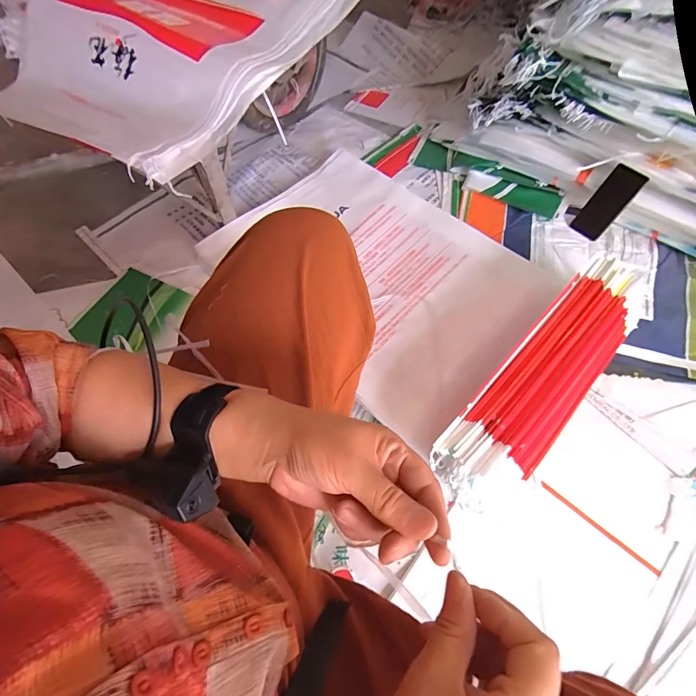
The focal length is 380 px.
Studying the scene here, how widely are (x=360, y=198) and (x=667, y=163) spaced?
68.3 cm

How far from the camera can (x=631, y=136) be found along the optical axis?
83.5 cm

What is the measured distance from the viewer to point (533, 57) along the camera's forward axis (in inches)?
33.62

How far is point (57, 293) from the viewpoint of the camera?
91.3 centimetres

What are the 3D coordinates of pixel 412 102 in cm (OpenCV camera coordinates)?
(22.1, -83.9, 128.7)

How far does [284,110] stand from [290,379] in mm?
1117

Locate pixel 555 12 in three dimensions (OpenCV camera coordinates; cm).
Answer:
(46.8, -75.7, 85.2)

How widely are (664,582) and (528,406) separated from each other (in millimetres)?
365

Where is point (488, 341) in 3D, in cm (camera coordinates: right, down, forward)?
(29.7, -1.4, 79.6)

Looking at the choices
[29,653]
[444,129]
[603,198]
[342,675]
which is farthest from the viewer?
[444,129]

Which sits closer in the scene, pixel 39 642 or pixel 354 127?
pixel 39 642

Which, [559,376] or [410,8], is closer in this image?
[559,376]

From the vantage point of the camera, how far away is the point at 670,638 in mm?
576

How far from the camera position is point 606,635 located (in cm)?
57.9

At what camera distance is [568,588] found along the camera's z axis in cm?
61.1

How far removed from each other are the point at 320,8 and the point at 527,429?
882 mm

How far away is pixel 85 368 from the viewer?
0.308m

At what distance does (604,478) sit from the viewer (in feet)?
2.297

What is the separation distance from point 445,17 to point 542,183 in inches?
39.72

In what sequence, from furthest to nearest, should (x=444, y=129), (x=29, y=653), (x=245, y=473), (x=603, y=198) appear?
(x=444, y=129), (x=603, y=198), (x=245, y=473), (x=29, y=653)

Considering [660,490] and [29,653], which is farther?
[660,490]

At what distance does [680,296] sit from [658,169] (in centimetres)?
28.4

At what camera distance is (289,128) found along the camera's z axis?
1215 millimetres
